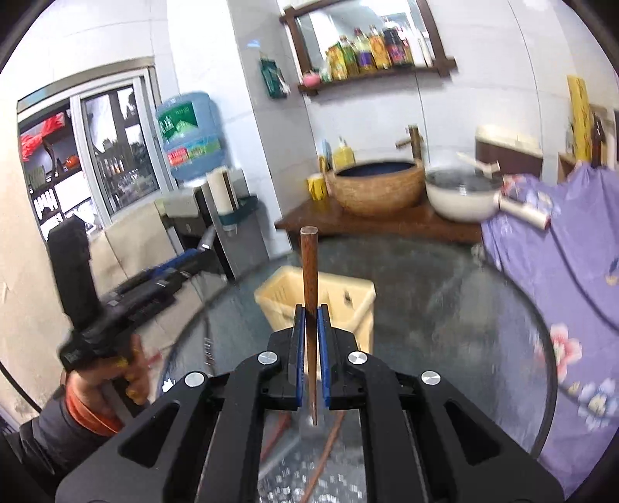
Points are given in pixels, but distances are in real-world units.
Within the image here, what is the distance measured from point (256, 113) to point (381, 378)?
101.5cm

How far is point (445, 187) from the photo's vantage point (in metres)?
0.614

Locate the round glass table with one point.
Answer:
[484,310]

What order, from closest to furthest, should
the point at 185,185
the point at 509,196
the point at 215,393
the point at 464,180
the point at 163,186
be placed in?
1. the point at 215,393
2. the point at 509,196
3. the point at 464,180
4. the point at 185,185
5. the point at 163,186

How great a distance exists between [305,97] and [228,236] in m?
0.828

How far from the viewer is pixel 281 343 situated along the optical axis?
0.091 m

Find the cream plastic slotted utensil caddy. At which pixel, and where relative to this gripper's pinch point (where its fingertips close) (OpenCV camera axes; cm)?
(348, 294), offset (4.9, 2.1, 16.9)

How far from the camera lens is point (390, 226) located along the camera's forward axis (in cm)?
73.6

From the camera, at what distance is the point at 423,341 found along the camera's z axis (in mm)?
348

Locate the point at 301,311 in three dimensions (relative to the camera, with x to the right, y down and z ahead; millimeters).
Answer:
(-4, 30, 115)

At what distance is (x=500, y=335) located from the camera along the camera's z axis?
0.293m

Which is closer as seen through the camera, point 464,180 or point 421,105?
point 464,180

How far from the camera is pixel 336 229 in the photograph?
849mm

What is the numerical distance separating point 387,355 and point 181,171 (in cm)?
101.2

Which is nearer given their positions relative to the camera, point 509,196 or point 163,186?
point 509,196

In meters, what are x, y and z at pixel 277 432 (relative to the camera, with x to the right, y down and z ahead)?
(-0.046, 0.257, 0.260)

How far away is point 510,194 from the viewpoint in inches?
19.99

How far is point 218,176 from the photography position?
2.686 ft
